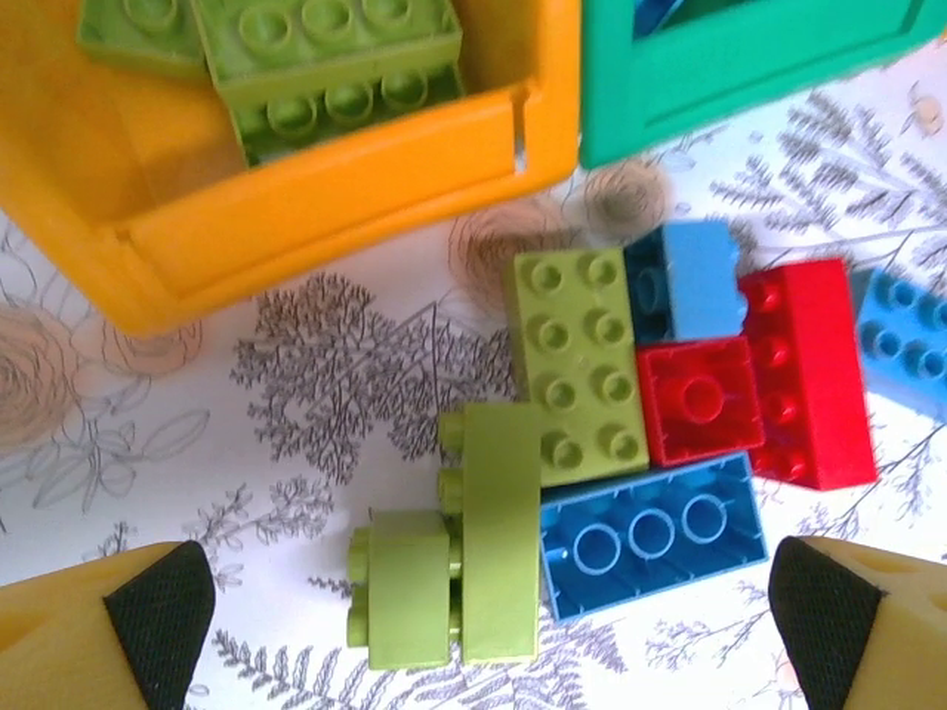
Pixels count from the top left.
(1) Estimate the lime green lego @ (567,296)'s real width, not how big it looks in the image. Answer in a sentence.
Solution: The real width of the lime green lego @ (567,296) is roughly 1.3 in.
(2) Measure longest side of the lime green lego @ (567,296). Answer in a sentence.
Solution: The estimated length of the lime green lego @ (567,296) is 2.5 in.
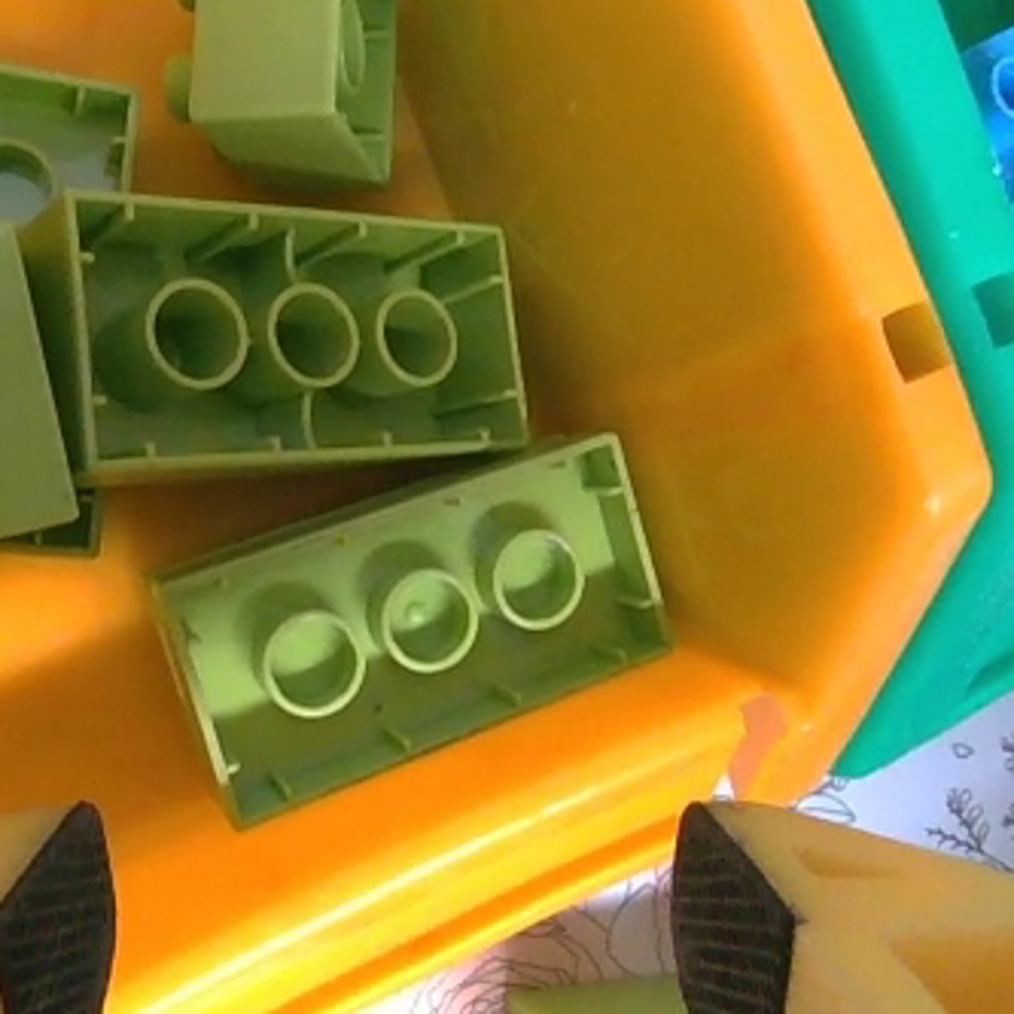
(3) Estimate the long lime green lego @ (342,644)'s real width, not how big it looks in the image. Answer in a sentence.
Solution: The real width of the long lime green lego @ (342,644) is roughly 1.2 in.
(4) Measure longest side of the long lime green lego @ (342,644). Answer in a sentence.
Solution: The estimated length of the long lime green lego @ (342,644) is 2.5 in.
